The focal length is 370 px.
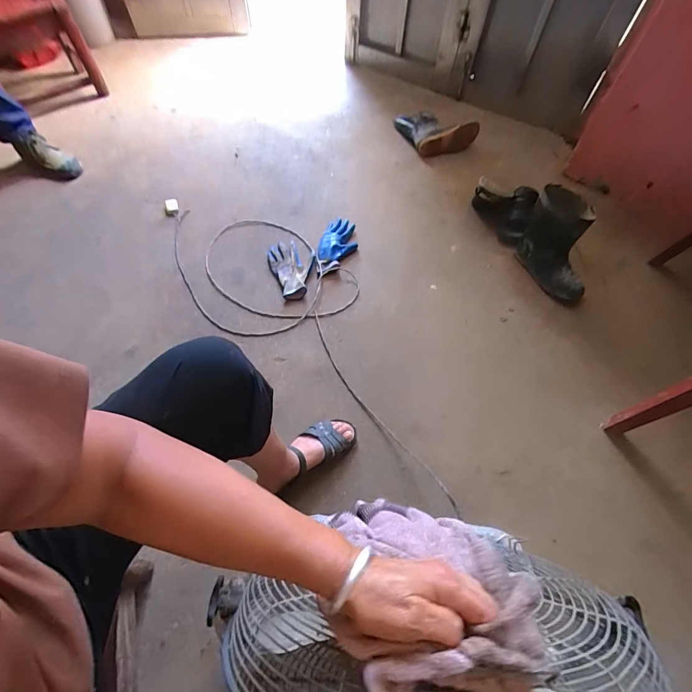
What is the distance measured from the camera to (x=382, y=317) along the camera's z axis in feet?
3.514

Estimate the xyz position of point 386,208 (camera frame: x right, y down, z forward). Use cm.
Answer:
(15.0, -50.5, 137.1)

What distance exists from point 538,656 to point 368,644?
132 millimetres

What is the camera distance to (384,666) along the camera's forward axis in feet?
0.902

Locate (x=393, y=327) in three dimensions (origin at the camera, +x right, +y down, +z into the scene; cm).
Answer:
(13.4, -5.3, 104.7)

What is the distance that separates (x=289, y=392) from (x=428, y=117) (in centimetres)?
133.4

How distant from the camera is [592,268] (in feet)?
3.687

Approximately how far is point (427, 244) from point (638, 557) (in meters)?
0.954

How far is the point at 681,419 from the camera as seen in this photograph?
924 millimetres

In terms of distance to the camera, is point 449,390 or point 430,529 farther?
point 449,390

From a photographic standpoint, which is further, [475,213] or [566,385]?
[475,213]

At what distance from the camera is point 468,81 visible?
5.716 feet

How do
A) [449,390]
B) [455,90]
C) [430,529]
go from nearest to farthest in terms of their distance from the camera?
[430,529], [449,390], [455,90]

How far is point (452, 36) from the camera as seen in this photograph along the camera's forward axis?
64.87 inches

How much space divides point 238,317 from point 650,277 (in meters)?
1.297

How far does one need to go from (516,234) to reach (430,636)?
1.206 m

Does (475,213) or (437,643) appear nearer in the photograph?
(437,643)

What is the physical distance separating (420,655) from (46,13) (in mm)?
1790

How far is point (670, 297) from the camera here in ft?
3.826

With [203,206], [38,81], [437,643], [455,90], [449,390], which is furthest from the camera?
[455,90]

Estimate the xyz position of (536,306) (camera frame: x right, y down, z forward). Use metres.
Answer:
(0.574, -0.119, 1.122)

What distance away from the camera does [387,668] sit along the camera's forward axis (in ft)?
0.898

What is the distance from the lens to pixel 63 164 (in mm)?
1188
